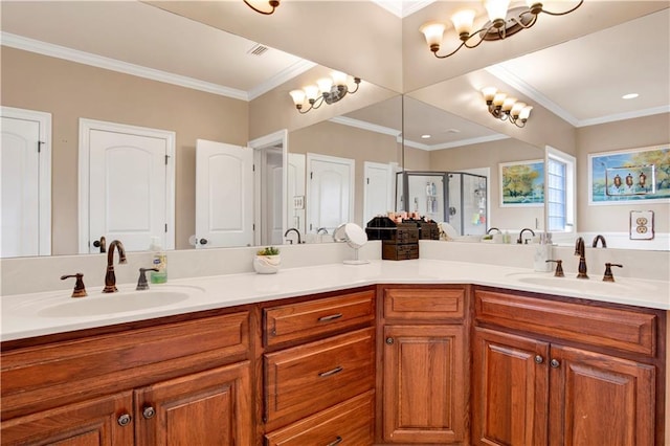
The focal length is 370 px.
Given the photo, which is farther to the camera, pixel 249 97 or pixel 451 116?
pixel 451 116

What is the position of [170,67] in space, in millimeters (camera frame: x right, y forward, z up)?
(-762, 1729, 718)

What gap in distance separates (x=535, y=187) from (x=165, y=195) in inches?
78.0

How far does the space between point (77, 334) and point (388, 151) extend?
2.17 meters

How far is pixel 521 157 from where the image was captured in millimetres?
2225

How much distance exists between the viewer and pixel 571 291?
142 cm

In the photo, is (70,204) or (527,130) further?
(527,130)

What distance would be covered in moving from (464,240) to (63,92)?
225 cm

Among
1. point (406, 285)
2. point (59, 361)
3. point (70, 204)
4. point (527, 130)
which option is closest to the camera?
point (59, 361)

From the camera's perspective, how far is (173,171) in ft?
5.64

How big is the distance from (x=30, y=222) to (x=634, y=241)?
2570 mm

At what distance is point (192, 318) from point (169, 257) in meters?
0.58

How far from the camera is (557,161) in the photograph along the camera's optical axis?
205 centimetres

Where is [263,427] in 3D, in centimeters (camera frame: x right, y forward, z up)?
(-26, 137, -75)

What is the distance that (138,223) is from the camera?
1.61 m

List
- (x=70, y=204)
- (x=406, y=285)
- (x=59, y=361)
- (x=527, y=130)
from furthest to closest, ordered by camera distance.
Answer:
(x=527, y=130)
(x=406, y=285)
(x=70, y=204)
(x=59, y=361)

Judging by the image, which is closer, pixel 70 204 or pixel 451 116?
pixel 70 204

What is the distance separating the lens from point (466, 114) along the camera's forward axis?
245 centimetres

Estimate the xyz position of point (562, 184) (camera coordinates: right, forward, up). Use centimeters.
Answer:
(124, 203, 21)

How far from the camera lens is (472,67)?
2.36 m

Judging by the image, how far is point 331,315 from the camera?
62.0 inches

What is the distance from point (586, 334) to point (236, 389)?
1.30m

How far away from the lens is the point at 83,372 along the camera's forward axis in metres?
1.02
